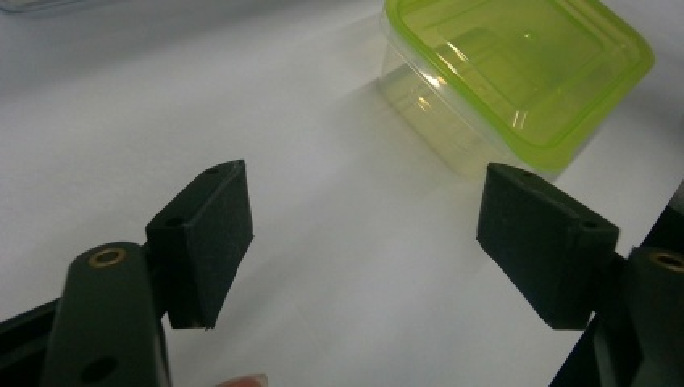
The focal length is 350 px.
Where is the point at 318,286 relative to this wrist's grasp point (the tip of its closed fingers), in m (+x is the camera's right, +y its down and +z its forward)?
(-0.014, 0.043, 0.037)

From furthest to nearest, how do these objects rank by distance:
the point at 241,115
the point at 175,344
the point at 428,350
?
the point at 241,115
the point at 428,350
the point at 175,344

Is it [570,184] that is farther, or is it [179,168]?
[570,184]

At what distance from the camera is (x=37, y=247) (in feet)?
0.408

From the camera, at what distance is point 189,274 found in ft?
0.233

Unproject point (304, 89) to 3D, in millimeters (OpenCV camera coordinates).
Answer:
(-21, -57, 191)

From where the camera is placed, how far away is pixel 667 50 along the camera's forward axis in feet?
1.064

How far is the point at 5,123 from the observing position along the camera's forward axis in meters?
0.141

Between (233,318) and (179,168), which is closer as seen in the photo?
(233,318)

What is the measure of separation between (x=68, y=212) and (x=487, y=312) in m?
0.180

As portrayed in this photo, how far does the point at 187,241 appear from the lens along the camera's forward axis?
69mm

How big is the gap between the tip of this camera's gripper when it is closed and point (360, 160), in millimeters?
73

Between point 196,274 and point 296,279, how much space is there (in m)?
0.075

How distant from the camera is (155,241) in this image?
6.9cm

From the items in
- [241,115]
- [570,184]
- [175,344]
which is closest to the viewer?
[175,344]

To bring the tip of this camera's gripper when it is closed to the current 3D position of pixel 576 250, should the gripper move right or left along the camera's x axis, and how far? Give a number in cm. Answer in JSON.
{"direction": "right", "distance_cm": 4.7}

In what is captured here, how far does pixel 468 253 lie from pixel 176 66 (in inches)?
6.81

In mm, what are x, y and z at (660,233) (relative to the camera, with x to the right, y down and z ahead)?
(194, 24, 212)

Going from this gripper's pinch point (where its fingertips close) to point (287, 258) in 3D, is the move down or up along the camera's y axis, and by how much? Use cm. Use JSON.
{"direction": "down", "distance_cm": 3.2}

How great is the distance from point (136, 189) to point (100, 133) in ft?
0.104

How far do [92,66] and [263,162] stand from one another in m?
0.092

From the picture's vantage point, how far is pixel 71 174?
0.455 ft

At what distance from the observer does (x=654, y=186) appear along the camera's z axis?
233mm

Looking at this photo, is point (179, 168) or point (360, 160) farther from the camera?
point (360, 160)

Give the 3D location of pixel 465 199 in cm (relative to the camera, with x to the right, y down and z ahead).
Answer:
(6.5, 0.3, 18.6)

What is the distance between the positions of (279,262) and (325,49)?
0.434ft

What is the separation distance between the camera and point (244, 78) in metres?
0.184
